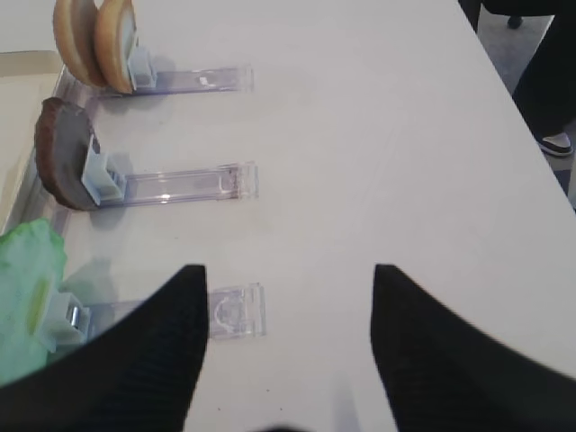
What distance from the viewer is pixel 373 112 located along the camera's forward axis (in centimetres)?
46.0

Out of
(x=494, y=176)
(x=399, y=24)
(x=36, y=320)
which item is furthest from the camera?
(x=399, y=24)

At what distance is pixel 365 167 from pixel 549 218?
6.31 inches

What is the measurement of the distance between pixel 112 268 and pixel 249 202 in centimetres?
12.5

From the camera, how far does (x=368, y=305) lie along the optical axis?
332mm

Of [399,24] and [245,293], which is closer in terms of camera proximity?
[245,293]

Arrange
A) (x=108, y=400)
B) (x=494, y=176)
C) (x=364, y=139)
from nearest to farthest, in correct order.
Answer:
(x=108, y=400), (x=494, y=176), (x=364, y=139)

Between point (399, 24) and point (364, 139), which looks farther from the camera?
point (399, 24)

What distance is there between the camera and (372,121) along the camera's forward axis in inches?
17.80

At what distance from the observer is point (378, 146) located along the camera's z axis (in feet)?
1.411

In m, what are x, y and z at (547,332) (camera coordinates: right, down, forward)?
(0.184, 0.093, 0.318)

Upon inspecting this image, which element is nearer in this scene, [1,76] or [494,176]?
[494,176]

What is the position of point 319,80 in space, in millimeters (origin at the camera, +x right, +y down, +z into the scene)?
(33, -137, 493)

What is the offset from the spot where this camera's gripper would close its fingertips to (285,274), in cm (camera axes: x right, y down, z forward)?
(-0.3, 3.3, 22.6)

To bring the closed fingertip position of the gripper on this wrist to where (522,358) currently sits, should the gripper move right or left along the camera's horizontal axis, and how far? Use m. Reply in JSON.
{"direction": "right", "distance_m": 0.039}

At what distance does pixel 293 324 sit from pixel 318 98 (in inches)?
9.99

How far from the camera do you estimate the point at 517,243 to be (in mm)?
362

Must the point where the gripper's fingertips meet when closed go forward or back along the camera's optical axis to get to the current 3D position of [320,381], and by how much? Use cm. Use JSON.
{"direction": "forward", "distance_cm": 17.8}

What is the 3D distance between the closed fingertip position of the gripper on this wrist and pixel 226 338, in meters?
0.214

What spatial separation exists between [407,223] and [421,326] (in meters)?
0.300

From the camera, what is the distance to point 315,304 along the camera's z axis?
1.093ft

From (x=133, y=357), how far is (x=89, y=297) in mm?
300

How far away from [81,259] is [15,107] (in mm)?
219

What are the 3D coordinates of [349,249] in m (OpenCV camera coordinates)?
(0.049, 0.039, 0.361)

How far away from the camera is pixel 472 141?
43.1 centimetres

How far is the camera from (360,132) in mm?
442

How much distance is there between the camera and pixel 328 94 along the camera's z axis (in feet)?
1.567
